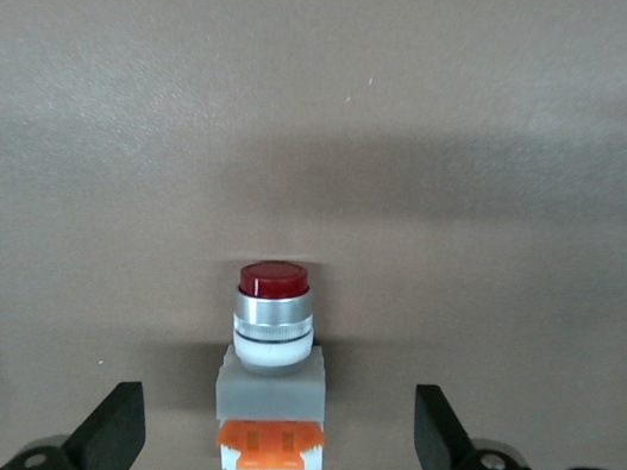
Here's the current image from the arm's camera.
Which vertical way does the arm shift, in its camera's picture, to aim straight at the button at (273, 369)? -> The answer is up.
